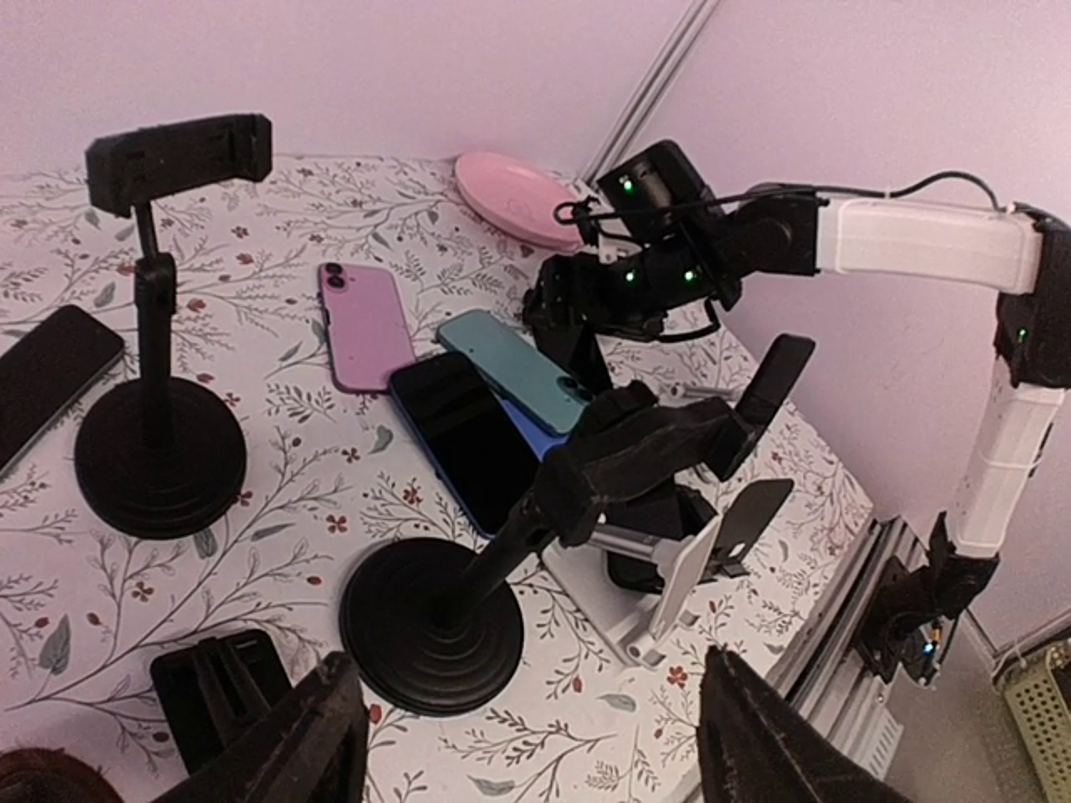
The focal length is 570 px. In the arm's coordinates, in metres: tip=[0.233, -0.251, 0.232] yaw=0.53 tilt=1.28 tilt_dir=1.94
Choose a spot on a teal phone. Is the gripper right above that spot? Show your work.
Teal phone: pixel (511, 363)
Going straight down, the gripper lands at: (326, 776)
Gap right in the image ≈ 0.089 m
Gap up in the image ≈ 0.340 m
Image right, in the arm's axes = (cos(yaw), sin(yaw)) = (cos(0.53), sin(0.53)) = (0.863, 0.506)
Image up, in the arm's axes = (-sin(yaw), cos(yaw)) = (-0.506, 0.863)
Move = gap right · image right + gap up · image up = 0.089 · (0.863, 0.506) + 0.340 · (-0.506, 0.863) = (-0.095, 0.338) m
Goal = tip + move = (0.233, -0.251) + (-0.095, 0.338) = (0.138, 0.087) m
Distance to move = √((-0.095)² + 0.338²) = 0.351 m
Lined up (within 0.02 m)? 0.351 ≥ 0.02, so no
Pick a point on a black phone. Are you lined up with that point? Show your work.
Black phone: pixel (54, 363)
Going straight down, the gripper lands at: (326, 776)
Gap right in the image ≈ -0.239 m
Gap up in the image ≈ 0.188 m
Image right, in the arm's axes = (cos(yaw), sin(yaw)) = (cos(0.53), sin(0.53)) = (0.863, 0.506)
Image up, in the arm's axes = (-sin(yaw), cos(yaw)) = (-0.506, 0.863)
Move = gap right · image right + gap up · image up = -0.239 · (0.863, 0.506) + 0.188 · (-0.506, 0.863) = (-0.301, 0.041) m
Goal = tip + move = (0.233, -0.251) + (-0.301, 0.041) = (-0.068, -0.210) m
Distance to move = √((-0.301)² + 0.041²) = 0.304 m
Lined up (within 0.02 m)? 0.304 ≥ 0.02, so no
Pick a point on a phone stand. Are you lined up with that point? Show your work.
Phone stand: pixel (161, 444)
Going straight down, the gripper lands at: (326, 776)
Gap right in the image ≈ -0.136 m
Gap up in the image ≈ 0.152 m
Image right, in the arm's axes = (cos(yaw), sin(yaw)) = (cos(0.53), sin(0.53)) = (0.863, 0.506)
Image up, in the arm's axes = (-sin(yaw), cos(yaw)) = (-0.506, 0.863)
Move = gap right · image right + gap up · image up = -0.136 · (0.863, 0.506) + 0.152 · (-0.506, 0.863) = (-0.194, 0.062) m
Goal = tip + move = (0.233, -0.251) + (-0.194, 0.062) = (0.039, -0.189) m
Distance to move = √((-0.194)² + 0.062²) = 0.204 m
Lined up (within 0.02 m)? 0.204 ≥ 0.02, so no
